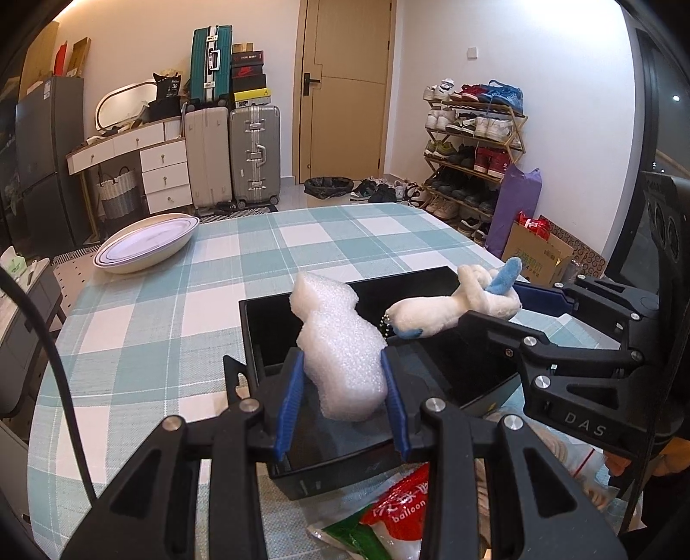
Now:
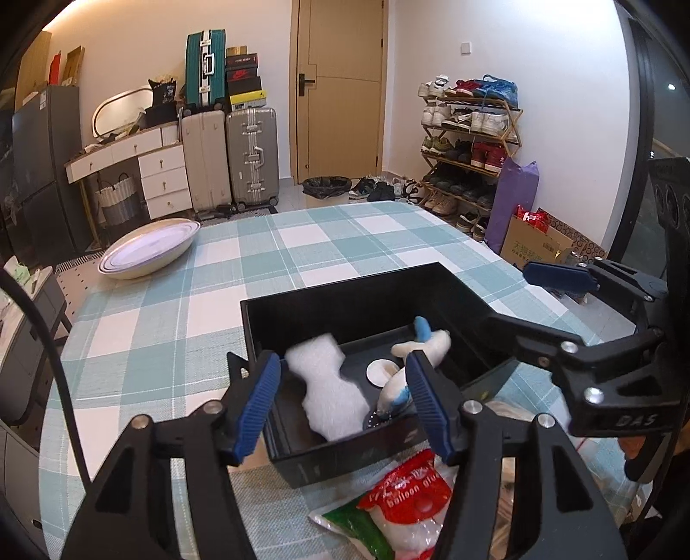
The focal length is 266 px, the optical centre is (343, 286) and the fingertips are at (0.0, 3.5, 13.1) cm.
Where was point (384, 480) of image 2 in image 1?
[388, 495]
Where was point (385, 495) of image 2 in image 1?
[390, 510]
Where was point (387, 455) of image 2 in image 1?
[391, 468]
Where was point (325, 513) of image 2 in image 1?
[325, 527]
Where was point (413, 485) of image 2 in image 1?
[419, 500]
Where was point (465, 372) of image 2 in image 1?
[467, 383]
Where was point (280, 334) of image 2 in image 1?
[279, 338]
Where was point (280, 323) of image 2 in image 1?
[280, 326]
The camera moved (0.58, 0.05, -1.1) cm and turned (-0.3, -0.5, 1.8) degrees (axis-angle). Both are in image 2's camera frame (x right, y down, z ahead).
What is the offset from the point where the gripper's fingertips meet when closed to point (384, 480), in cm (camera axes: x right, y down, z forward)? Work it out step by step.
Match in image 1: (388, 495)
Lens distortion: too large to triangulate
Depth by eye: about 12.6 cm
Right of the camera: about 2.4 cm
Down from the camera: about 11.6 cm
Offset = (right, down, depth) - fingertips = (2.4, 11.6, 12.6) - (0.0, 3.5, 13.1) = (2.4, 8.1, -0.5) cm
Would the fingertips close on that exact spot? no
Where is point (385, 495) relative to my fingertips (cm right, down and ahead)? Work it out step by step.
Match in image 1: (390, 510)
Lens distortion: too large to triangulate
Depth by eye: about 11.2 cm
Right of the camera: about 2.3 cm
Down from the camera: about 11.6 cm
Offset = (right, down, depth) - fingertips = (2.3, 11.6, 11.2) - (0.0, 3.5, 13.1) = (2.3, 8.1, -1.9) cm
Would the fingertips close on that exact spot? no
